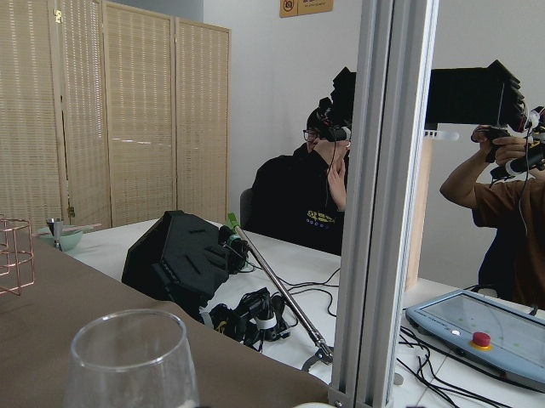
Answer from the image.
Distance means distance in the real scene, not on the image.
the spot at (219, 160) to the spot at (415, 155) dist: 2.23 meters.
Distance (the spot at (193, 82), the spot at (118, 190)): 0.77 meters.
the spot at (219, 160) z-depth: 2.53 meters.
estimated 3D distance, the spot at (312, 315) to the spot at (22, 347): 0.55 meters.
